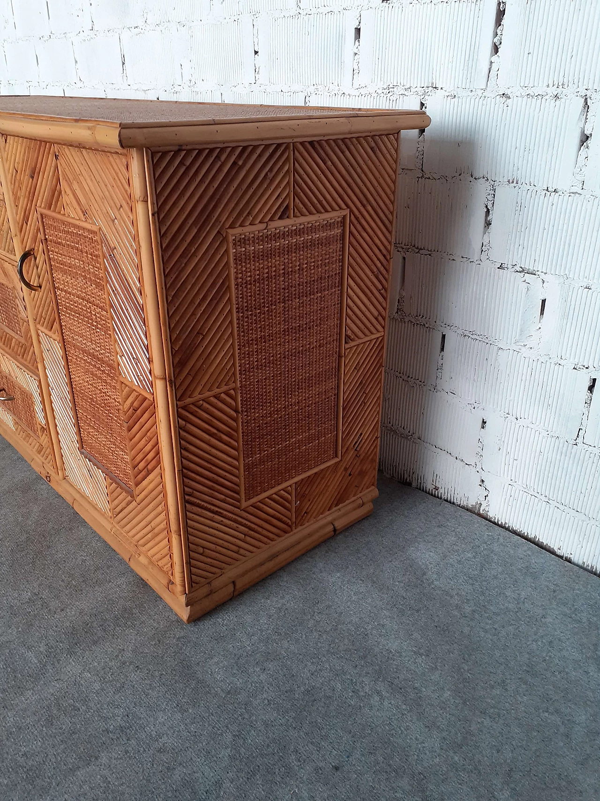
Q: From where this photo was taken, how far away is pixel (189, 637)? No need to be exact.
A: roughly 5 feet
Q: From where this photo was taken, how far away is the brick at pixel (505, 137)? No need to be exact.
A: roughly 6 feet
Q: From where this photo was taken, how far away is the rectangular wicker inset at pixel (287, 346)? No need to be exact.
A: roughly 5 feet
